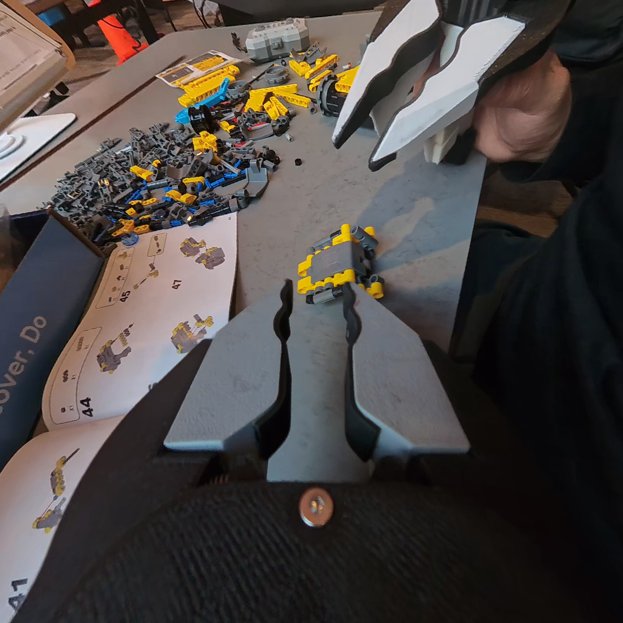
- Is the grey block at (x=278, y=39) nearer to the camera than the surface at (x=62, y=342), or the other way round?
= surface at (x=62, y=342)
- Is the surface at (x=179, y=500) nearer to the camera than the surface at (x=409, y=273), or the other way round?
= surface at (x=179, y=500)
- Is the surface at (x=171, y=57) nearer to the camera than the open instruction booklet at (x=154, y=308), or the other way round?
= open instruction booklet at (x=154, y=308)
- Is the surface at (x=438, y=234) nearer to the camera than the surface at (x=617, y=470), or the other way round?
= surface at (x=617, y=470)
- Estimate depth: the surface at (x=608, y=132). In cm, please. No need to be exact.
= 20
